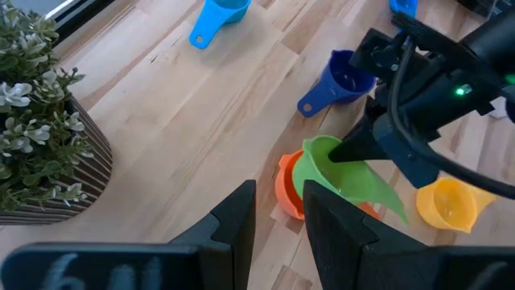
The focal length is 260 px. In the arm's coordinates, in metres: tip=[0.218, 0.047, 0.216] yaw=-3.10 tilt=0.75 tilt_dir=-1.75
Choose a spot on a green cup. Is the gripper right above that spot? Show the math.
Green cup: pixel (349, 178)
Where the gripper would land: (230, 231)
Error right in the image ≈ 0.127 m
Error up in the image ≈ 0.054 m
Image right, in the arm's axes = (cos(yaw), sin(yaw)) = (cos(-3.10), sin(-3.10)) = (-0.999, -0.042)
Image up, in the arm's axes = (-sin(yaw), cos(yaw)) = (0.042, -0.999)
Move = error right * image right + error up * image up = 0.127 * (-0.999, -0.042) + 0.054 * (0.042, -0.999) = (-0.125, -0.059) m
Goal = tip + move = (0.218, 0.047) + (-0.125, -0.059) = (0.093, -0.012) m
Distance to move = sqrt((-0.125)^2 + (-0.059)^2) = 0.138 m
Lined up (within 0.02 m)? 0.138 >= 0.02, so no
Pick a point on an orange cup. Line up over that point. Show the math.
Orange cup: pixel (290, 201)
Where the gripper would land: (230, 231)
Error right in the image ≈ 0.064 m
Error up in the image ≈ 0.029 m
Image right, in the arm's axes = (cos(yaw), sin(yaw)) = (cos(-3.10), sin(-3.10)) = (-0.999, -0.042)
Image up, in the arm's axes = (-sin(yaw), cos(yaw)) = (0.042, -0.999)
Move = error right * image right + error up * image up = 0.064 * (-0.999, -0.042) + 0.029 * (0.042, -0.999) = (-0.063, -0.032) m
Goal = tip + move = (0.218, 0.047) + (-0.063, -0.032) = (0.155, 0.015) m
Distance to move = sqrt((-0.063)^2 + (-0.032)^2) = 0.071 m
Lined up before moving (within 0.02 m)? 0.071 >= 0.02, so no
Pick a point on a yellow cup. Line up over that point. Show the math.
Yellow cup: pixel (453, 201)
Where the gripper would land: (230, 231)
Error right in the image ≈ 0.326 m
Error up in the image ≈ 0.042 m
Image right, in the arm's axes = (cos(yaw), sin(yaw)) = (cos(-3.10), sin(-3.10)) = (-0.999, -0.042)
Image up, in the arm's axes = (-sin(yaw), cos(yaw)) = (0.042, -0.999)
Move = error right * image right + error up * image up = 0.326 * (-0.999, -0.042) + 0.042 * (0.042, -0.999) = (-0.324, -0.056) m
Goal = tip + move = (0.218, 0.047) + (-0.324, -0.056) = (-0.106, -0.009) m
Distance to move = sqrt((-0.324)^2 + (-0.056)^2) = 0.329 m
Lined up before moving (within 0.02 m)? 0.329 >= 0.02, so no
